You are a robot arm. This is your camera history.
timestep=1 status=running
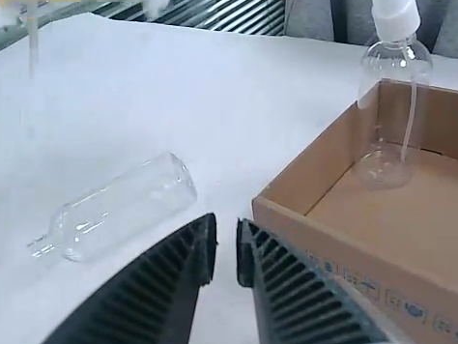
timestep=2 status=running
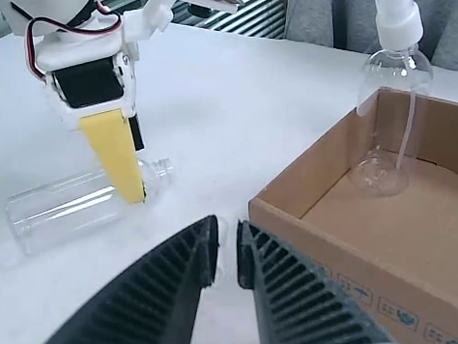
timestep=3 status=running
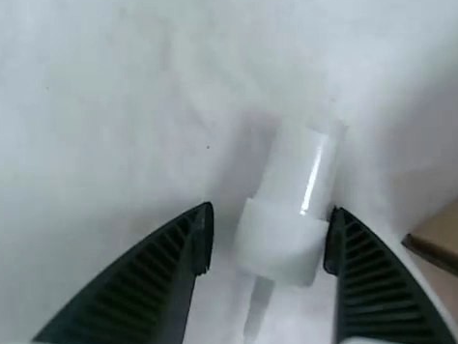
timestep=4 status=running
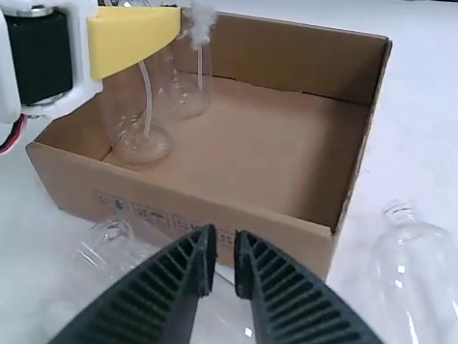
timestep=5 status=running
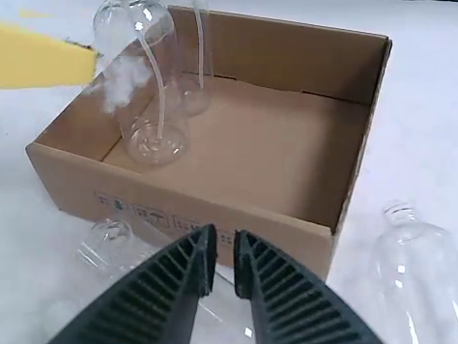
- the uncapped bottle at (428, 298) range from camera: 22.5 cm
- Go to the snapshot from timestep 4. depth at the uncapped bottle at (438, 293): 22.6 cm
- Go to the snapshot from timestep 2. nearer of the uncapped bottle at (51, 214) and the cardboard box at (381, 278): the cardboard box
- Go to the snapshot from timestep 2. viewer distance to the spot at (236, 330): 23.6 cm
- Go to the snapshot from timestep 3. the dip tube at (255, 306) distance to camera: 14.0 cm
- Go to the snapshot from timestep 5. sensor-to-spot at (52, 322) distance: 23.3 cm
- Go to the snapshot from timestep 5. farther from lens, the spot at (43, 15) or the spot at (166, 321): the spot at (43, 15)
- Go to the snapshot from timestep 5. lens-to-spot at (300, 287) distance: 10.5 cm
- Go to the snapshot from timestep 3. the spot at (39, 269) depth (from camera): 14.2 cm
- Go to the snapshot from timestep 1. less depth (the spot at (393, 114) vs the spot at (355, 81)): the spot at (393, 114)
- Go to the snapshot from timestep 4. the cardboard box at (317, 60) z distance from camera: 30.5 cm
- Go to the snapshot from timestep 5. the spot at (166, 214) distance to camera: 23.4 cm
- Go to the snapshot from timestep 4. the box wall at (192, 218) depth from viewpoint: 22.4 cm
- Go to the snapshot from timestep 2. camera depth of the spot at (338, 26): 51.6 cm
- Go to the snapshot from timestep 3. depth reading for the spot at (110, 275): 10.3 cm
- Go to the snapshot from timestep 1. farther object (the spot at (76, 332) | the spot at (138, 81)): the spot at (138, 81)
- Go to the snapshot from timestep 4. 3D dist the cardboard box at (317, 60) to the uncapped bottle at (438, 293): 17.0 cm
